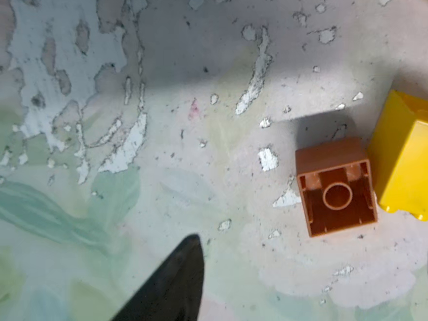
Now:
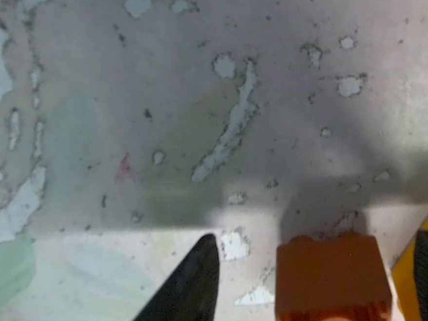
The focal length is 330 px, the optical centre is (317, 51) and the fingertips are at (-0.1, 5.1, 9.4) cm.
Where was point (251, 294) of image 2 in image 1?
[283, 197]
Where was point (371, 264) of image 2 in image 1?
[354, 148]
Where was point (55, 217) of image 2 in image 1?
[152, 149]
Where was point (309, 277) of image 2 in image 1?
[315, 159]
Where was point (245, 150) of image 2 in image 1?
[267, 87]
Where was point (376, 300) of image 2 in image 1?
[358, 163]
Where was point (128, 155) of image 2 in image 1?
[195, 99]
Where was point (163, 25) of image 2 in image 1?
[211, 12]
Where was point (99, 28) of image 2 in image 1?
[175, 19]
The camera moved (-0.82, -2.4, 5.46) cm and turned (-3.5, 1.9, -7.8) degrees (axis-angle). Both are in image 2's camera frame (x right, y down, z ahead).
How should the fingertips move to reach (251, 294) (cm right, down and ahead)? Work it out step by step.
In image 1: (283, 197)
Lens distortion: small
With the camera's turn undone = (283, 197) rotated by (3.5, -1.9, 7.8) degrees = (255, 168)
Parallax in y = 168 − 294 = -126 px
Pixels from centre = 168 − 51 = 117 px
Depth = (focal length × move down − pixels from centre × move ahead) ÷ parallax = (330 × (-2.4) − 117 × 5.46) ÷ (-126) = (-792 − 638.82) ÷ (-126) = -1430.82 ÷ (-126) = 11.4 cm
Right of the camera ≈ -2.2 cm
Down from the camera ≈ 7.8 cm
Offset = (right, down, depth) − fingertips = (-2.2, 7.8, 11.4) − (-0.1, 5.1, 9.4) = (-2.1, 2.7, 2.0) cm
Would the fingertips close on that exact spot? no
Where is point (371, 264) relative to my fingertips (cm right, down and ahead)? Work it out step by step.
In image 1: (354, 148)
Lens distortion: small
With the camera's turn undone = (354, 148) rotated by (3.5, -1.9, 7.8) degrees = (331, 130)
Parallax in y = 130 − 264 = -134 px
Pixels from centre = 130 − 51 = 79 px
Depth = (focal length × move down − pixels from centre × move ahead) ÷ parallax = (330 × (-2.4) − 79 × 5.46) ÷ (-134) = (-792 − 431.34) ÷ (-134) = -1223.34 ÷ (-134) = 9.1 cm
Right of the camera ≈ 1.5 cm
Down from the camera ≈ 5.5 cm
Offset = (right, down, depth) − fingertips = (1.5, 5.5, 9.1) − (-0.1, 5.1, 9.4) = (1.6, 0.4, -0.3) cm
Would the fingertips close on that exact spot? yes
